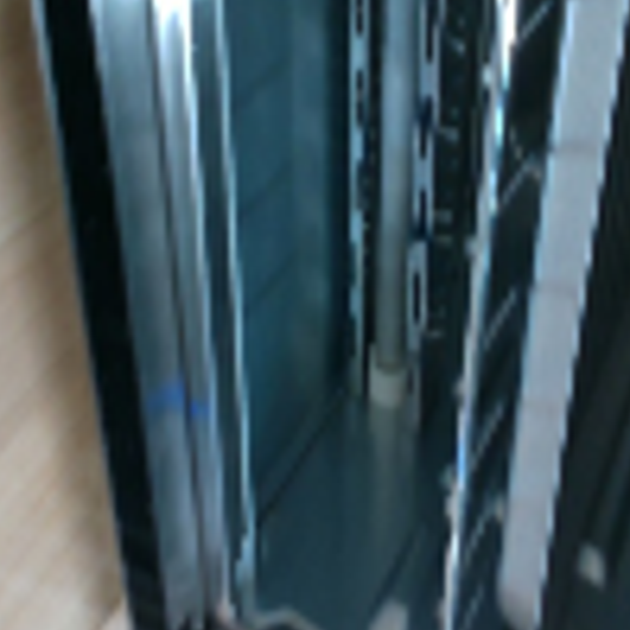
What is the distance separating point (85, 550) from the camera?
22.3 cm

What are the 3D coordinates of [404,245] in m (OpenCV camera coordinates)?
(0.030, -0.018, 0.266)

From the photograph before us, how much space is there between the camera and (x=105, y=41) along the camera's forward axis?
15.8 centimetres

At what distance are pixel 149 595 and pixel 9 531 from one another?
4.1 centimetres

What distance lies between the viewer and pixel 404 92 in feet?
0.81

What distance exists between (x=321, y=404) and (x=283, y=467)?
0.03 meters

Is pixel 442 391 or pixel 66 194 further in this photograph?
pixel 442 391

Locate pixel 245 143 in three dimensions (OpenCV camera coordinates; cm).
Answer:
(-1.9, -3.5, 21.4)

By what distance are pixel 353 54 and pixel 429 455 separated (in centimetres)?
10.6

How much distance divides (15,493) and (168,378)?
0.137 feet

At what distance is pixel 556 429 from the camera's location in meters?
0.18

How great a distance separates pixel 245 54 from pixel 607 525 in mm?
163

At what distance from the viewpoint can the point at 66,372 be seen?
0.656 ft

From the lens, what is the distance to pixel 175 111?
178 millimetres

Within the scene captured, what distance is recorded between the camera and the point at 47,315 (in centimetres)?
19.0

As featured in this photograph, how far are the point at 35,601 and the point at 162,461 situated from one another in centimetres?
4.3

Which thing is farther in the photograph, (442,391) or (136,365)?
(442,391)

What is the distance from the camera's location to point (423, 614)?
0.24 m

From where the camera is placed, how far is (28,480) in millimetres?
197

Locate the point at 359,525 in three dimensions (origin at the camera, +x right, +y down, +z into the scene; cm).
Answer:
(1.5, 5.2, 25.8)

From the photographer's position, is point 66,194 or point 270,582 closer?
point 66,194
